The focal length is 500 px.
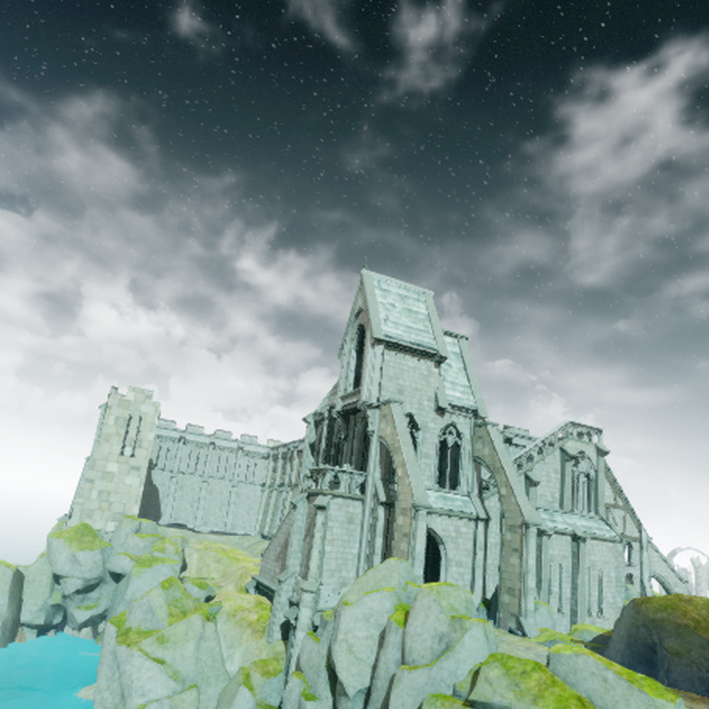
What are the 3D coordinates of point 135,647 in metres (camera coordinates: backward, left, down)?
(-22.97, 11.06, 14.91)

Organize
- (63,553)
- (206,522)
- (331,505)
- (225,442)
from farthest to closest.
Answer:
(225,442)
(206,522)
(63,553)
(331,505)

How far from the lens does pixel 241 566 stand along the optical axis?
40836mm

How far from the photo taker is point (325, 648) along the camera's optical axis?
21973mm

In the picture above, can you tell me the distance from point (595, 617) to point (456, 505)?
13.2 metres

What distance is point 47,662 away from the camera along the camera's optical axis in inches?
1260

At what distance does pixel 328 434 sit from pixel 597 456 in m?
19.8

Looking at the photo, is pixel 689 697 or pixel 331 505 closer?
pixel 689 697

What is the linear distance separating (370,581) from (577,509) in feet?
78.5

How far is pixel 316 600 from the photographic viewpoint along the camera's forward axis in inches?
1014

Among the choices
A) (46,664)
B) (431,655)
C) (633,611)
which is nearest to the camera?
(431,655)

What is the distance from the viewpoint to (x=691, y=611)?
21.6 metres

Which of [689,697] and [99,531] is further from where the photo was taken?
[99,531]

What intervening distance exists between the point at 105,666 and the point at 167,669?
4.32 metres

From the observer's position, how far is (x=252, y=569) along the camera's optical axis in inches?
1563

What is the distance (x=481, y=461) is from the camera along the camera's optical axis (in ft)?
104

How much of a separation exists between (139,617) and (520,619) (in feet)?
66.4

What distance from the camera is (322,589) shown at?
26328 millimetres

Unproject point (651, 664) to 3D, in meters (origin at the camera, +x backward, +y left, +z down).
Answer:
(-20.72, -12.10, 12.91)

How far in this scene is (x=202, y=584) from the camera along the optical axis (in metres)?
32.6

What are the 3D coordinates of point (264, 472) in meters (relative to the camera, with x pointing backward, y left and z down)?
(-62.53, 11.76, 15.75)

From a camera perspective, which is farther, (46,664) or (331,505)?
(46,664)

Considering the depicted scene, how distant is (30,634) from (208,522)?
23803 millimetres
